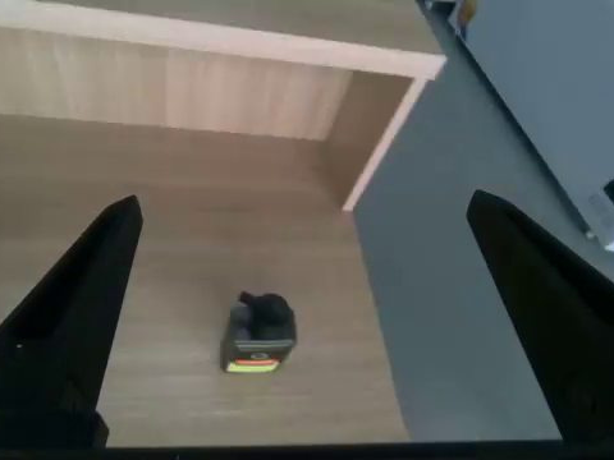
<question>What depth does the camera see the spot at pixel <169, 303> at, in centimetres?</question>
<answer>48</answer>
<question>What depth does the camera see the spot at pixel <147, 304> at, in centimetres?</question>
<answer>47</answer>
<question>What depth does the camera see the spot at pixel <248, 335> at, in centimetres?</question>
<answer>40</answer>
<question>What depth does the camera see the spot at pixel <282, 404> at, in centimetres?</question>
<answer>46</answer>
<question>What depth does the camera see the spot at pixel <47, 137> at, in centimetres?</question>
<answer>54</answer>
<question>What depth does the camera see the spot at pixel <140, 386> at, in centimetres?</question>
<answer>42</answer>
